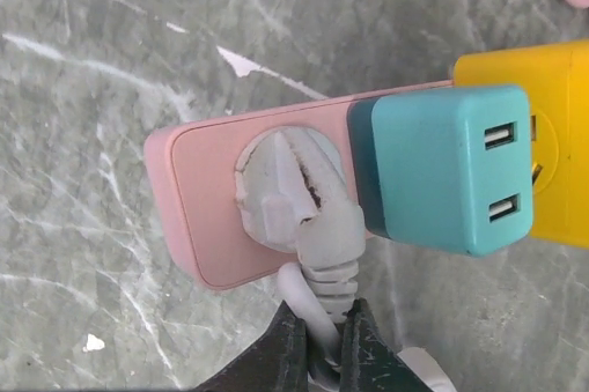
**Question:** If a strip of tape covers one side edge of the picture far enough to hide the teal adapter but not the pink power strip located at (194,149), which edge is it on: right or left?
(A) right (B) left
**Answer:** A

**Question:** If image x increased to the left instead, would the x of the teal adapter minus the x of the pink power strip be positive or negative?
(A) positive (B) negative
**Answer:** B

